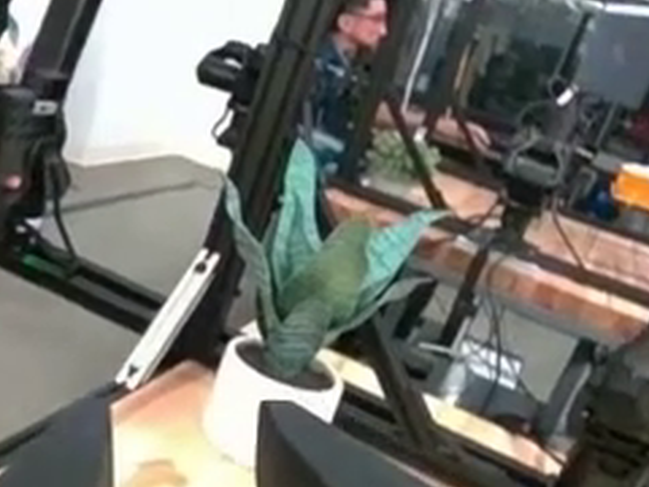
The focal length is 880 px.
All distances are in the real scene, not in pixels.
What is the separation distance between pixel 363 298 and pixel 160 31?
372.0 centimetres

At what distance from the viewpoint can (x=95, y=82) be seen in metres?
4.279

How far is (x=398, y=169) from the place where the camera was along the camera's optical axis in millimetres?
2168

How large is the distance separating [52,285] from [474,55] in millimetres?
3122

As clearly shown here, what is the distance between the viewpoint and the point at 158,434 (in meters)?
0.689

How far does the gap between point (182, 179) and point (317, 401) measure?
145.36 inches

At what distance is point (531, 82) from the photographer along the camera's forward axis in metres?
3.795

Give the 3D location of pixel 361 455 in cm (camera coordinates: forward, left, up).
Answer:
(9.0, -0.3, -2.1)

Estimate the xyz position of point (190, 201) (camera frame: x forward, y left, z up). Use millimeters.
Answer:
(4234, 648, 203)

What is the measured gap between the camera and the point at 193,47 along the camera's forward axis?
4.145m

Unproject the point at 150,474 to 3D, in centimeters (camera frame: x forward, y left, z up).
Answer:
(63.1, 12.7, -17.0)

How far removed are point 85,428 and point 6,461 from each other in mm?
530

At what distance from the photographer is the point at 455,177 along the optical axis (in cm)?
239.5

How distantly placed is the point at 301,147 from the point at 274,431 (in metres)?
0.687

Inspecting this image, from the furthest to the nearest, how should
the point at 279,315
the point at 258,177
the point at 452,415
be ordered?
1. the point at 452,415
2. the point at 258,177
3. the point at 279,315

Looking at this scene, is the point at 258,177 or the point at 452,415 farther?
the point at 452,415

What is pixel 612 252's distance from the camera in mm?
2176

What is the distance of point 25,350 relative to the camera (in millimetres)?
2744

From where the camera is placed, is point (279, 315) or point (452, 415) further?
point (452, 415)

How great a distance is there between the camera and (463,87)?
371.3 cm

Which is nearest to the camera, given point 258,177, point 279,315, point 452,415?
point 279,315

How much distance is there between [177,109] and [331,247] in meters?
3.683
